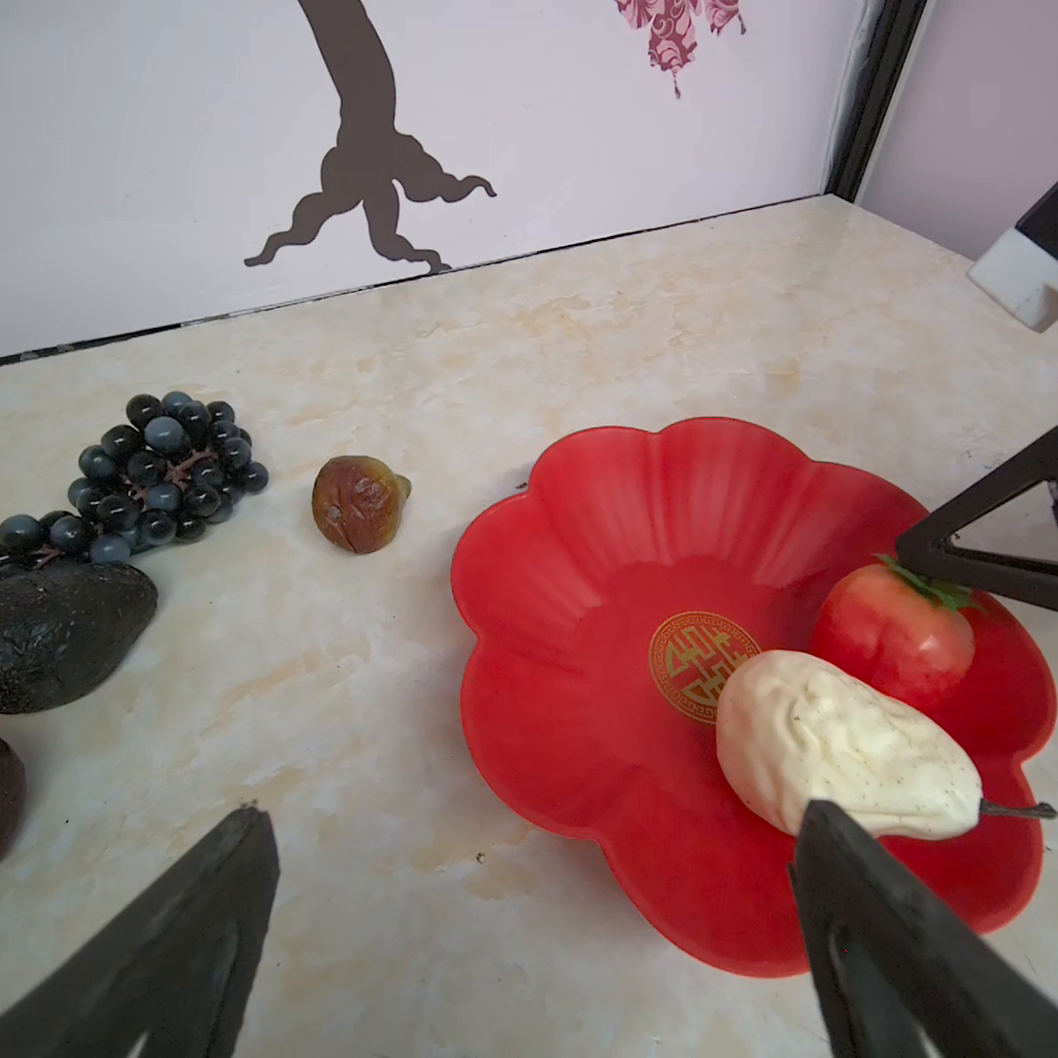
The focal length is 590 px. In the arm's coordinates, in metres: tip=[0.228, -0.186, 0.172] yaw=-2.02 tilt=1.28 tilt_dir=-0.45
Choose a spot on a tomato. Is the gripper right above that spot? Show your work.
Tomato: pixel (890, 632)
Going straight down, the gripper lands at: (522, 1020)
Gap right in the image ≈ 0.155 m
Gap up in the image ≈ 0.114 m
Image right, in the arm's axes = (cos(yaw), sin(yaw)) = (cos(-2.02), sin(-2.02)) = (-0.434, -0.901)
Image up, in the arm's axes = (-sin(yaw), cos(yaw)) = (0.901, -0.434)
Move = gap right * image right + gap up * image up = 0.155 * (-0.434, -0.901) + 0.114 * (0.901, -0.434) = (0.035, -0.189) m
New position = tip + move = (0.228, -0.186) + (0.035, -0.189) = (0.263, -0.375) m
Distance to move = sqrt(0.035^2 + (-0.189)^2) = 0.192 m
Lined up (within 0.02 m)? 0.192 >= 0.02, so no
